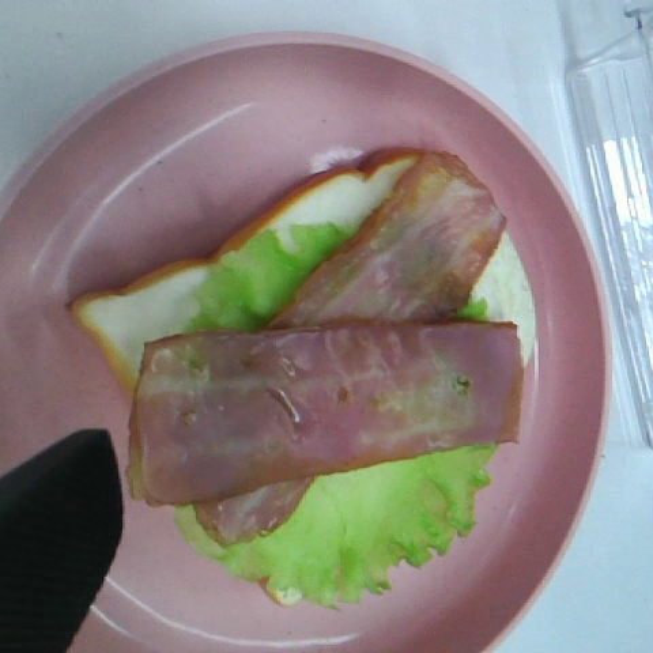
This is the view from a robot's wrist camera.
If the picture were gradually cropped from its left side, which of the bacon at 238,414 or the lettuce at 366,520 would survive longer? -> the lettuce
Should I tell a person facing the camera to turn to their left from the lettuce at 366,520 to find the bacon at 238,414? -> no
Would the horizontal pixel coordinate of the centre be smaller than that of the plate at 163,166? -> no
If each object's y is its pixel distance from the top edge of the image, which is nearer zero, the lettuce at 366,520 or the bacon at 238,414? -> the bacon
